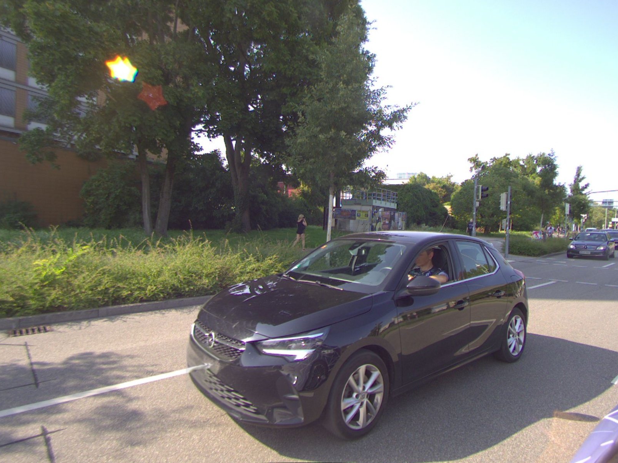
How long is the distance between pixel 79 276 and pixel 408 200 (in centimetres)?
4440

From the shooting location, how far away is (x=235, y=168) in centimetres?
2238

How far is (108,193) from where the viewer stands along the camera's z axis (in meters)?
22.4

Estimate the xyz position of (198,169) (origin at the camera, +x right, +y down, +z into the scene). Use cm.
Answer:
(-723, -389, 2500)

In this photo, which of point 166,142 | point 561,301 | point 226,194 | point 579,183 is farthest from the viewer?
point 579,183

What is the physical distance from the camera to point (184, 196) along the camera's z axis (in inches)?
1050

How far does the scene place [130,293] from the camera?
22.2 ft

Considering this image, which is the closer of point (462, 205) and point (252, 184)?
point (252, 184)

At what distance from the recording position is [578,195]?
31677 mm

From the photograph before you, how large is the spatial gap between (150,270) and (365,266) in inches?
172

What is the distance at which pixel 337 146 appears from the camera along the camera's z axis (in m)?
9.85

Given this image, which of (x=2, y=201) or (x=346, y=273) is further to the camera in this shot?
(x=2, y=201)

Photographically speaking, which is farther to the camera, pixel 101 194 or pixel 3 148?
pixel 101 194

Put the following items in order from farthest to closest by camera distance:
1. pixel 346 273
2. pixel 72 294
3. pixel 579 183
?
pixel 579 183
pixel 72 294
pixel 346 273

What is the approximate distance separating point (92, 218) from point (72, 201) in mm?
1601

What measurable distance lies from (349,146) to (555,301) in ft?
18.3

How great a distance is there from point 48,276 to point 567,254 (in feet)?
81.5

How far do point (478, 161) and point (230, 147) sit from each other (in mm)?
48026

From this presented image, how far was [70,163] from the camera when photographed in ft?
74.3

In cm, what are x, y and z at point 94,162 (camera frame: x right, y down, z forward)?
(-1335, -415, 2387)

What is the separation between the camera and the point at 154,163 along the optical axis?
27.4 meters

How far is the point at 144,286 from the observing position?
22.6 ft

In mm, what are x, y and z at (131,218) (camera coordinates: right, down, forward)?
(-10554, -756, 22821)
